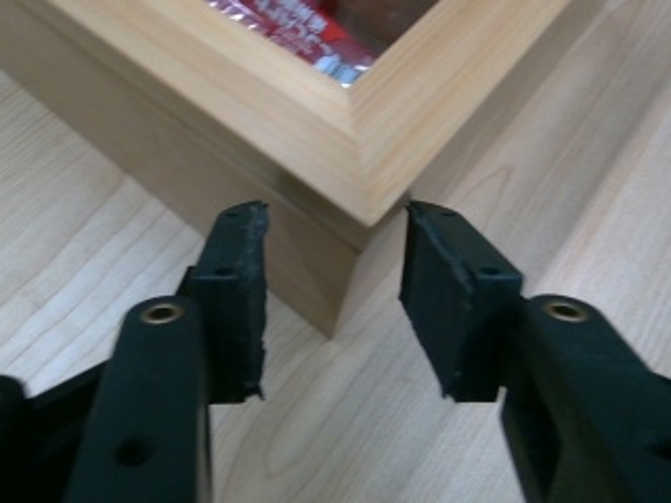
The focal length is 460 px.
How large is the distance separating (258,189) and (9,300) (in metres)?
0.120

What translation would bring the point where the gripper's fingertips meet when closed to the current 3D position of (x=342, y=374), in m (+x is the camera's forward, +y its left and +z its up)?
(0.044, 0.000, -0.036)

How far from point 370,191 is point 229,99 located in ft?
0.132

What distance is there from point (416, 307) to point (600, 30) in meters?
0.219

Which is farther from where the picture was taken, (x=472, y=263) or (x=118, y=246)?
(x=118, y=246)

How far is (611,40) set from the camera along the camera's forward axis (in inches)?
9.27

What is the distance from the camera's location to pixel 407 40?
11.8 centimetres

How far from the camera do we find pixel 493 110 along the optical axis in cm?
13.8

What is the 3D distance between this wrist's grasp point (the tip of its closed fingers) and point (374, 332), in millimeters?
57

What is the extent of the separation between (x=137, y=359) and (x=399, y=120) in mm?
79

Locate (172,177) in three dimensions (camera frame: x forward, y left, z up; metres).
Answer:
(0.150, 0.055, 0.025)

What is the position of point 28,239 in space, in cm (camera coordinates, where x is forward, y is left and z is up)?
(16.8, 12.0, 0.4)

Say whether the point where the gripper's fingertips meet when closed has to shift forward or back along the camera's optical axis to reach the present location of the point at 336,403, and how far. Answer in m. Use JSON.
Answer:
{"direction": "forward", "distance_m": 0.040}

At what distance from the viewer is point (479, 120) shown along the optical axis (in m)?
0.126

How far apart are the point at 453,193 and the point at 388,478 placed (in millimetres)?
110

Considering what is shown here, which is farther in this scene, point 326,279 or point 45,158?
point 45,158

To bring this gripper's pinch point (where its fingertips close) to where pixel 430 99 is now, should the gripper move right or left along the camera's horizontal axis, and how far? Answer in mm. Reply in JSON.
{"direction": "right", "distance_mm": 21}

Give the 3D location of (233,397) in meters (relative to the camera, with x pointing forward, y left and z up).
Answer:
(0.084, 0.019, -0.027)

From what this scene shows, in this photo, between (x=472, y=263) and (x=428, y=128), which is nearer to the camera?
(x=472, y=263)

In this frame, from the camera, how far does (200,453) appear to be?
0.168 feet

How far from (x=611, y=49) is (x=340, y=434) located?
0.225 m

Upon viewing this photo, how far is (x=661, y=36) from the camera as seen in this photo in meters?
0.239

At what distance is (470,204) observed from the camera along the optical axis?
189 millimetres

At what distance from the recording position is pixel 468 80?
11.6 cm

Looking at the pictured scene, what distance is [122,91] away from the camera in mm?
126

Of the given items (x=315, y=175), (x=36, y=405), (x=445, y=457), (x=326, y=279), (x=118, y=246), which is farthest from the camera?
(x=118, y=246)

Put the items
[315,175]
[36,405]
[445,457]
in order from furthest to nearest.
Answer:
[445,457]
[315,175]
[36,405]
